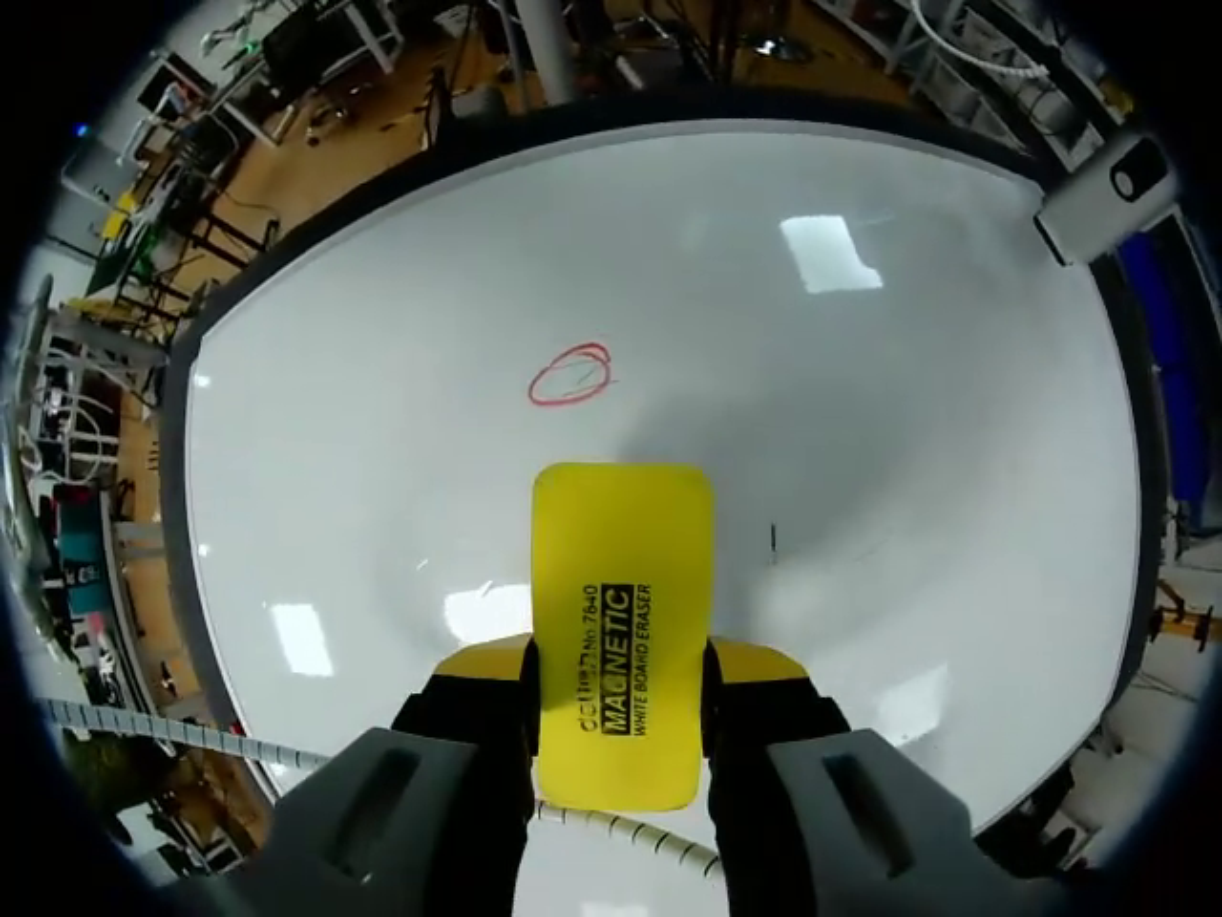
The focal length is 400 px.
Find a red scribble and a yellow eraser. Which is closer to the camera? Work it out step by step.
Red scribble: at (592, 354), depth ~ 17.2 cm
Yellow eraser: at (621, 533), depth ~ 9.7 cm
Compare the depths: 9.7 < 17.2
Answer: yellow eraser
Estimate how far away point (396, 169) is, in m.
0.200
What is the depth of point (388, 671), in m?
0.173
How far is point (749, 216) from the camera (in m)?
0.170
